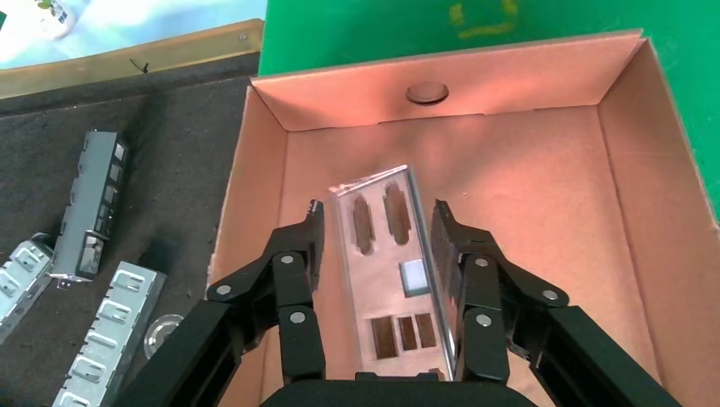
[request] Give a pixel on the box, and its distance along the optical axis in inches.
[reply] (526, 170), 9 in
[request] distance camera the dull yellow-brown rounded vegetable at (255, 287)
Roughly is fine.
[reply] I'd need a view that shows the dull yellow-brown rounded vegetable, and this one doesn't.
